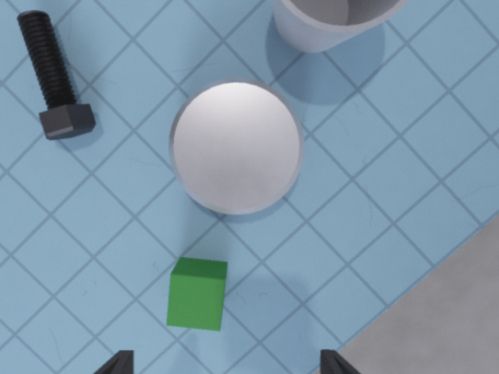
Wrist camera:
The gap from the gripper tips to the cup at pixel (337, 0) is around 22.7 centimetres.
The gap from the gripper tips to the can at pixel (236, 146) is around 12.8 centimetres.
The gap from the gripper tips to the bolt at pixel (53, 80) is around 20.1 centimetres.
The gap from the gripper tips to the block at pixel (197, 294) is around 11.1 centimetres.
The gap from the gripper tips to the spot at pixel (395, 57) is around 22.2 centimetres.
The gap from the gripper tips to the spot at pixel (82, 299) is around 18.8 centimetres.
